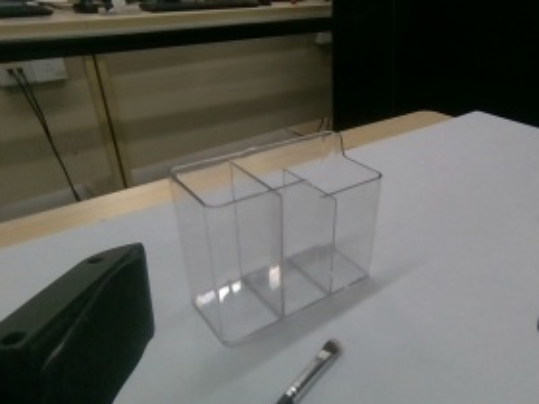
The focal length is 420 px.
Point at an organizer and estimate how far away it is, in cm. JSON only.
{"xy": [278, 201], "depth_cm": 23.2}
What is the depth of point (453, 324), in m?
0.281
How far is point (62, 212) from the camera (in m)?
0.448
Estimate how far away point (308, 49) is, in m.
1.768
